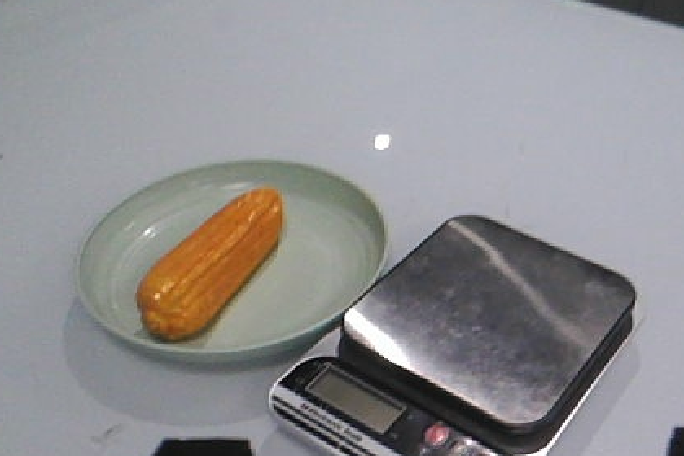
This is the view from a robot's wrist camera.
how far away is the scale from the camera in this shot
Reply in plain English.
Approximately 0.429 m.
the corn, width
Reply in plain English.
Close to 0.045 m.
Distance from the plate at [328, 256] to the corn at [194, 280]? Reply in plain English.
Estimated: 0.103 m.
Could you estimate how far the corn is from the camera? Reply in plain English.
Depth: 0.473 m.
